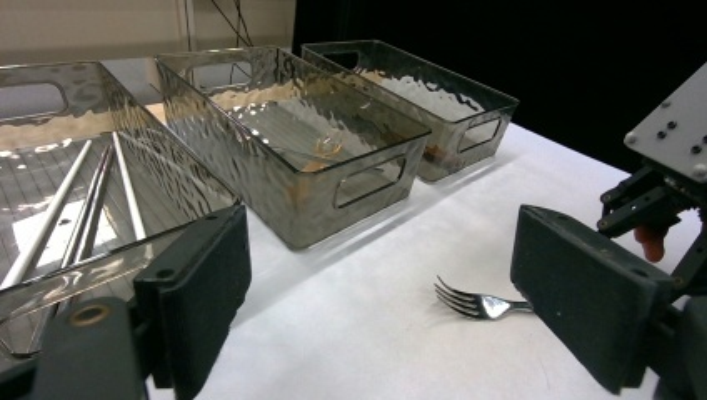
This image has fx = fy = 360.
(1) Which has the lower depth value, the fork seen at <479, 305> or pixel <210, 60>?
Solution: fork seen at <479, 305>
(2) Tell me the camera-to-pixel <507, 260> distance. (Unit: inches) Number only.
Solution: 12.7
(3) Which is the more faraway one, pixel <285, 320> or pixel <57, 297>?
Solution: pixel <285, 320>
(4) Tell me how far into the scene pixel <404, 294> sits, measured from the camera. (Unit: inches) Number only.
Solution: 10.8
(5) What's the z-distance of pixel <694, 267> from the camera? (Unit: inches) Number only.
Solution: 8.8
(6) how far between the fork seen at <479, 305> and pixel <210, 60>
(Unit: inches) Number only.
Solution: 15.1
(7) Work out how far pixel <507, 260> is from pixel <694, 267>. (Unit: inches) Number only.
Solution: 4.9
